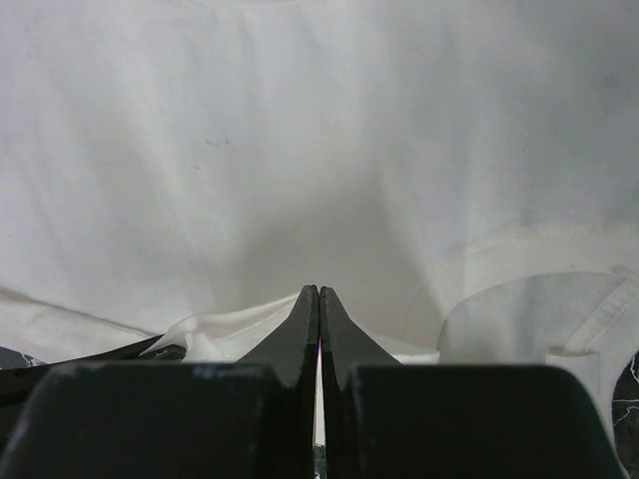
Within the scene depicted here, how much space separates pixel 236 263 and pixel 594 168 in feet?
0.725

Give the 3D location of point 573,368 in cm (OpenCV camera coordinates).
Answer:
(13.8, 6.9, 21.3)

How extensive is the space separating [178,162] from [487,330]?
224 mm

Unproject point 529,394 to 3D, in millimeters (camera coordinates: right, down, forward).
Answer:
(17, 13, 32)

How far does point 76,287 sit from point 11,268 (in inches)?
4.39

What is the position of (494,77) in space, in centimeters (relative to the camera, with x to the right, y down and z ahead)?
(7.5, -7.3, 16.9)

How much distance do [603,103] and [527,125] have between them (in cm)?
2.8

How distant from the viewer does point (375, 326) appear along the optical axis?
25.7cm

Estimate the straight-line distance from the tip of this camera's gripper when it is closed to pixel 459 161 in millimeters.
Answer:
99

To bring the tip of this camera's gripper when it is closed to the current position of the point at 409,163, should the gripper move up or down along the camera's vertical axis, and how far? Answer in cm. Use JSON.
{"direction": "up", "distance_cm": 6.1}

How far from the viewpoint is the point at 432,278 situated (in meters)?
0.224

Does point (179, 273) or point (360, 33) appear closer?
point (360, 33)

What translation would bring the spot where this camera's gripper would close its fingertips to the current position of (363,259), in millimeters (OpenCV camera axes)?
(26, -10, 89)

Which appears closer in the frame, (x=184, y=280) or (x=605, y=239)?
(x=605, y=239)

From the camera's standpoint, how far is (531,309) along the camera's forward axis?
0.683 ft

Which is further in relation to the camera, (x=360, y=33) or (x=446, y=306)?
(x=446, y=306)

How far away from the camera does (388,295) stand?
242 millimetres

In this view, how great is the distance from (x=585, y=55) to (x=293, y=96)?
134mm

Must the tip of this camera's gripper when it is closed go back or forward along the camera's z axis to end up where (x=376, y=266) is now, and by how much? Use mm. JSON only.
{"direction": "forward", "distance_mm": 87}

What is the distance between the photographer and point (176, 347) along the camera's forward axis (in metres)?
0.252

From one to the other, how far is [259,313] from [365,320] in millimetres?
80

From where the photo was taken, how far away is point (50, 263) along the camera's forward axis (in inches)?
15.69

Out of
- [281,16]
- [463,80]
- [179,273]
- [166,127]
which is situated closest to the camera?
[463,80]

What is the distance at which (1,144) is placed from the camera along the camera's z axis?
343mm

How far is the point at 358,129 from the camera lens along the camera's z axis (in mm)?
204

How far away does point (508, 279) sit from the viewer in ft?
0.676

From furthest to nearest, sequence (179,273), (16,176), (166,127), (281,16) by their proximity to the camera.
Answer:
(16,176) → (179,273) → (166,127) → (281,16)
